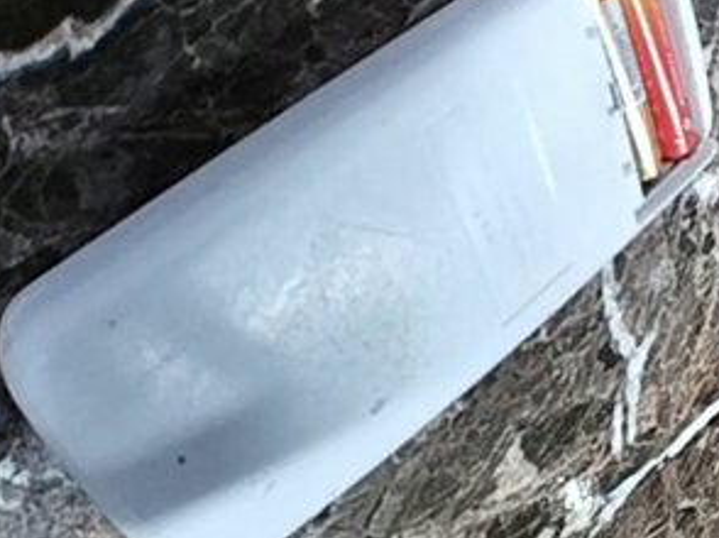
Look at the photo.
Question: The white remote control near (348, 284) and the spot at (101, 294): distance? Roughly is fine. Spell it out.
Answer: Thirty-four millimetres.

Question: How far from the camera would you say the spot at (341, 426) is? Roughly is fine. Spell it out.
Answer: One hundred twenty-one millimetres.

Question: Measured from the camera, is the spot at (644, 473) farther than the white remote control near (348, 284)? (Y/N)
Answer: Y.

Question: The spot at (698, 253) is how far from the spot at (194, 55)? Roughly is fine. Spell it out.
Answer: One hundred thirty-three millimetres.

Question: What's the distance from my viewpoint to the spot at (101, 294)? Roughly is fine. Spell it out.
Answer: Ninety-seven millimetres.

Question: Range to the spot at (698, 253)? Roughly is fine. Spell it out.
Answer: One hundred ninety-one millimetres.

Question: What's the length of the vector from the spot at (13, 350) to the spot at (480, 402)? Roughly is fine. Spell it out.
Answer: Ninety-six millimetres.

